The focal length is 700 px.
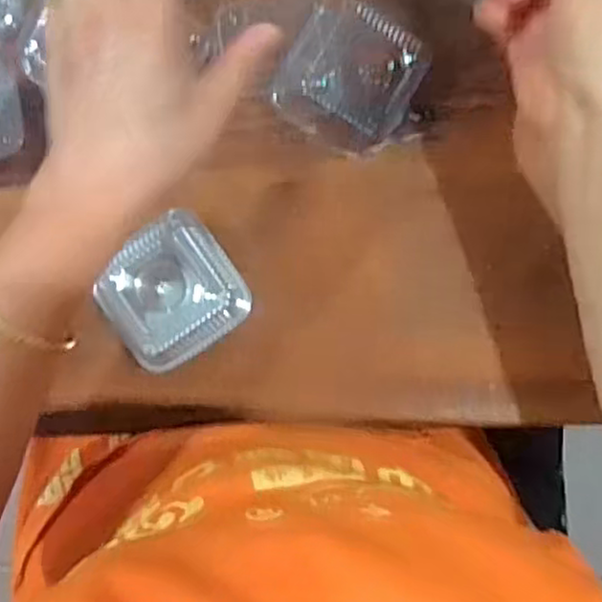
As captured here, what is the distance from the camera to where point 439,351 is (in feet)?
1.545

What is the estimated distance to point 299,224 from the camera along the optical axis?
470mm

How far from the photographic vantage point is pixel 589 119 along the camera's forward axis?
34.7cm

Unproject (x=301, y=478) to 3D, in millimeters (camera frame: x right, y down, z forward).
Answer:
(-1, 81, 324)

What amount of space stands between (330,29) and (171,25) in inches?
5.78

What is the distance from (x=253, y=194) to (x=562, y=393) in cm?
22.4

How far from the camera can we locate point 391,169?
1.531 feet

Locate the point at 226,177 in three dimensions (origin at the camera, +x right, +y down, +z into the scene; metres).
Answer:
(-0.050, -0.082, 0.457)

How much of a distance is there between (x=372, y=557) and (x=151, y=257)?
22.7 cm

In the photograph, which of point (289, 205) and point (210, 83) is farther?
point (289, 205)

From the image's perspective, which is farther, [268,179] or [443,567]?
[268,179]

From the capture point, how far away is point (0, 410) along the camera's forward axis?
0.334 metres

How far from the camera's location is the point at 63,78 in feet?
1.041

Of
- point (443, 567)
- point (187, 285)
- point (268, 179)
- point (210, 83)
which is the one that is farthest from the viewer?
point (268, 179)

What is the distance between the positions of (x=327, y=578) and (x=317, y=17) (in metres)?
0.331

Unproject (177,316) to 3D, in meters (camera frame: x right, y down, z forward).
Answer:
(-0.075, 0.009, 0.412)

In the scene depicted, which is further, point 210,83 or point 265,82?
point 265,82

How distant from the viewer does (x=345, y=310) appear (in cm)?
47.5

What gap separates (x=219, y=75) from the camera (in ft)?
1.096

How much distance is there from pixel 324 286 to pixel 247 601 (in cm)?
26.5

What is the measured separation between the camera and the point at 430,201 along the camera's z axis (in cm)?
46.6

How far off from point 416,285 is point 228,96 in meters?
0.193

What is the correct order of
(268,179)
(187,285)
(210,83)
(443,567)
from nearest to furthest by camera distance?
(443,567), (210,83), (187,285), (268,179)
